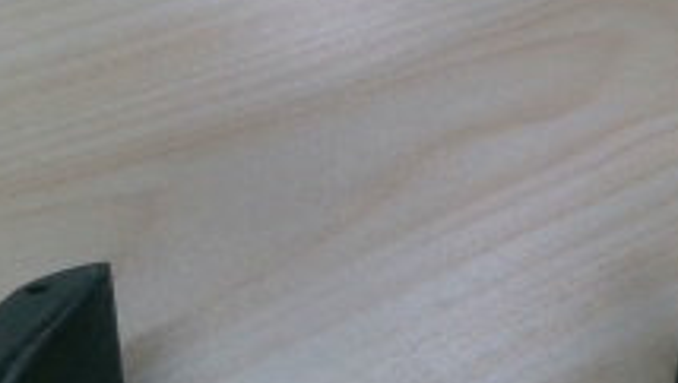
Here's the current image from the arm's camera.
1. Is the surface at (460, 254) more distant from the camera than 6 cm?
Yes.
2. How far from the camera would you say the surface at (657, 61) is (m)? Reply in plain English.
The camera is separated from the surface at (657, 61) by 0.142 m.
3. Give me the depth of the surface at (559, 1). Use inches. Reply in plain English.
The surface at (559, 1) is at a depth of 5.9 in.
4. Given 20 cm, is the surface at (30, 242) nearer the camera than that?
Yes.
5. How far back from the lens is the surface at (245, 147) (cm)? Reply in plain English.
The surface at (245, 147) has a depth from the camera of 12.9 cm.
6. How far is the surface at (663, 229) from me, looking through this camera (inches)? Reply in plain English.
From the viewpoint of this photo, the surface at (663, 229) is 4.7 in away.
